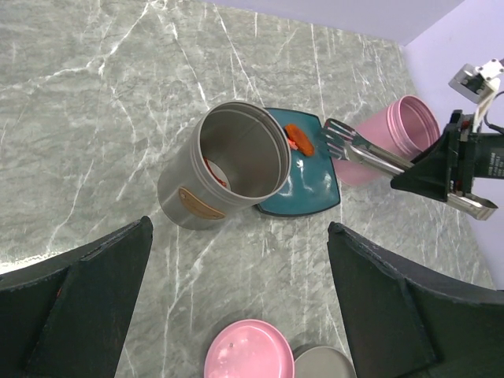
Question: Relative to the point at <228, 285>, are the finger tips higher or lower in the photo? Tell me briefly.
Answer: In the photo, the finger tips appear higher than the point at <228, 285>.

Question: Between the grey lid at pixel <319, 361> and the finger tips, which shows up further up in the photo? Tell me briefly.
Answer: The finger tips are further up in the photo.

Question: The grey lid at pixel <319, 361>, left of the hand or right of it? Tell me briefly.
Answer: Right, no doubt.

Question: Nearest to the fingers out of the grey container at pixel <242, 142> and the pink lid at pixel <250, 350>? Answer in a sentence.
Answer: The grey container, it's closer.

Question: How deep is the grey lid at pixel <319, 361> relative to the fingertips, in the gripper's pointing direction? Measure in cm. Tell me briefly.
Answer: Approx. 0.9 cm.

